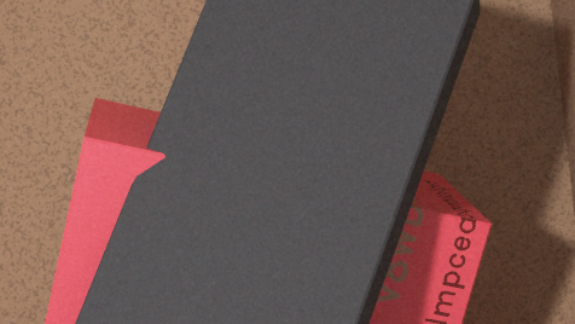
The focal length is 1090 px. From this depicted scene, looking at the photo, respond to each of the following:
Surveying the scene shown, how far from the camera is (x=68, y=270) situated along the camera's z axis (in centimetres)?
35.8

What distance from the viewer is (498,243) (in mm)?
484

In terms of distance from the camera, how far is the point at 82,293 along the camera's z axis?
361 mm

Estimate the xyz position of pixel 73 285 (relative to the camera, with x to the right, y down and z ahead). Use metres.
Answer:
(-0.070, 0.040, 0.360)

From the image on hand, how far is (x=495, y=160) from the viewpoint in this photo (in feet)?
1.602

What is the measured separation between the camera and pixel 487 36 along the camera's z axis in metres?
0.495

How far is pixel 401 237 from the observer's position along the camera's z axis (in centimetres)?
37.0

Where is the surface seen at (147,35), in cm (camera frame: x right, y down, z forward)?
(-6.4, -5.8, 50.8)

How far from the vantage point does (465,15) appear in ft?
1.135

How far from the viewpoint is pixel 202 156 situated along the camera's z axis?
35.1cm

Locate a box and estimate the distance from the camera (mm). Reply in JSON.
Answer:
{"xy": [279, 178], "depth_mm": 344}
